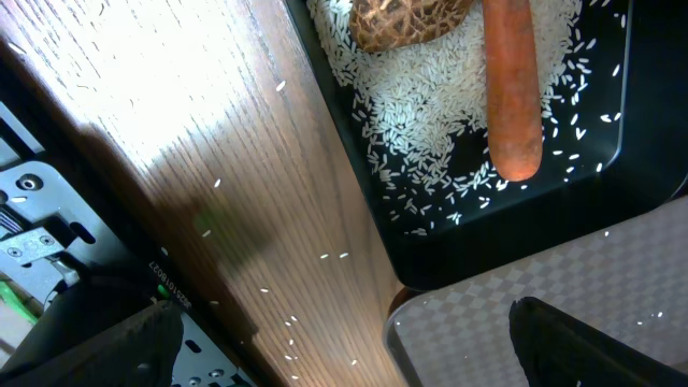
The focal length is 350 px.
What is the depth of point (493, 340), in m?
0.333
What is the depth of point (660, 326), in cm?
35.8
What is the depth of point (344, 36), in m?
0.178
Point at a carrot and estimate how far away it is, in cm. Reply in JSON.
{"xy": [514, 129], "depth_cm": 18.9}
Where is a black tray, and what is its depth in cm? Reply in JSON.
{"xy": [535, 216], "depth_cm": 24.4}
